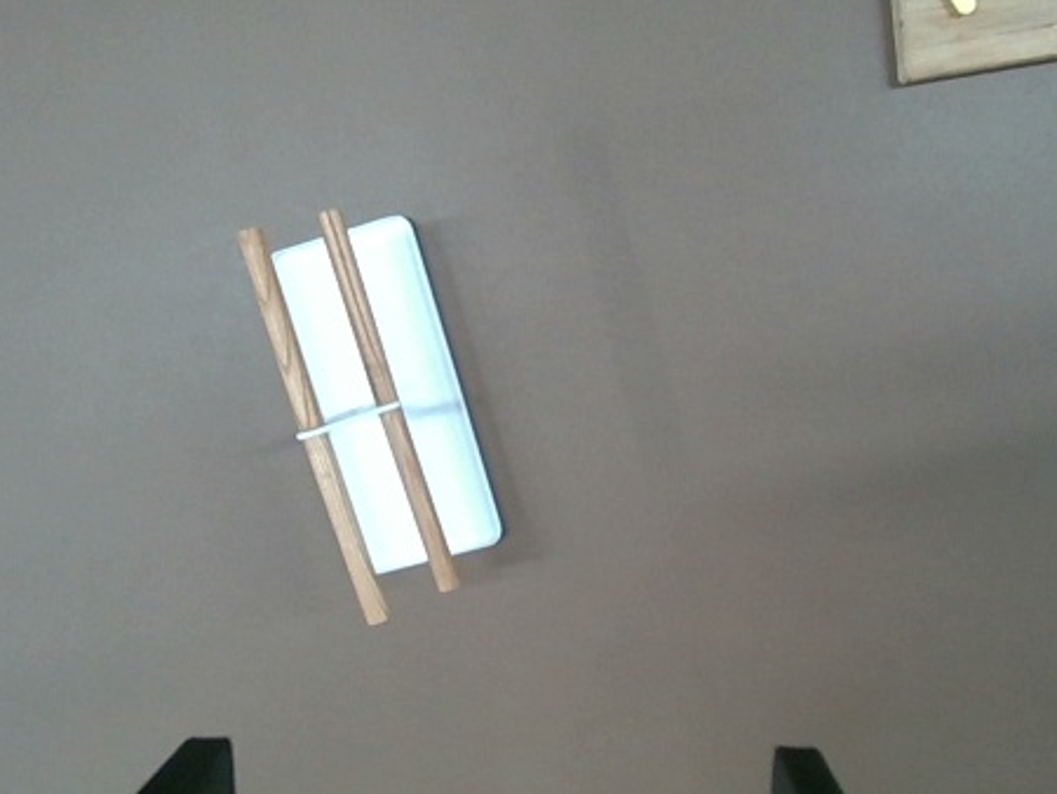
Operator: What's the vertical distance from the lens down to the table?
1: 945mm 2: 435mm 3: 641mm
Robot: 3: 641mm
